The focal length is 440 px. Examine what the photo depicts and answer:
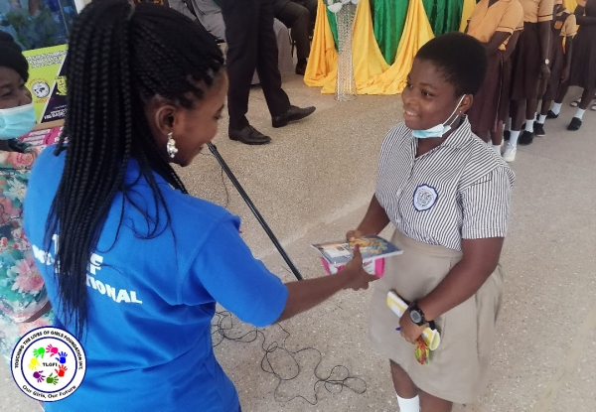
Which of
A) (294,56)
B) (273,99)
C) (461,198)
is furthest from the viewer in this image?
(294,56)

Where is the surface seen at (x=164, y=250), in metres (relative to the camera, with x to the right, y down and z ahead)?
(-0.19, 0.06, 0.63)

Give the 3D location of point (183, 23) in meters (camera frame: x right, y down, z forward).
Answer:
(-0.17, -0.28, 0.66)

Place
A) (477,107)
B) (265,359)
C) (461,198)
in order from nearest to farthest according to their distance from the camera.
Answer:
1. (461,198)
2. (265,359)
3. (477,107)

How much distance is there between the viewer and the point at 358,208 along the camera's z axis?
9.21 ft

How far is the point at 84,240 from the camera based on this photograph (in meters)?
0.66

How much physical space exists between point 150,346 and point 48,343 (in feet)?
0.69

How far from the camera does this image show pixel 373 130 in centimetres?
286

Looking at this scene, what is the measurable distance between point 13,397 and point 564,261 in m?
2.54

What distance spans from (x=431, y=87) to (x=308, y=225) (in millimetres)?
1648

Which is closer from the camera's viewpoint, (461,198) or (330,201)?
(461,198)

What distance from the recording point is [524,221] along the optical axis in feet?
8.50

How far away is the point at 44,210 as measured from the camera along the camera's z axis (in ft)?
2.34

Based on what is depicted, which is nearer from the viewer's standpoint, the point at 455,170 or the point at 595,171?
the point at 455,170

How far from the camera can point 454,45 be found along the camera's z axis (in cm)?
100

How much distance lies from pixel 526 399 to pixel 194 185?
1671mm

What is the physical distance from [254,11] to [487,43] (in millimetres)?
1519

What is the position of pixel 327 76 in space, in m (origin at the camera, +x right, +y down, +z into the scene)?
(0.24, -1.05, 3.56)

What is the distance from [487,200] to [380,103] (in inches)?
88.9

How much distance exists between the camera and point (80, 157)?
664mm

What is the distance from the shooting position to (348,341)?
6.05 feet

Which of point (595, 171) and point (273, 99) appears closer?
point (273, 99)

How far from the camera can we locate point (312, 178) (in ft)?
8.45
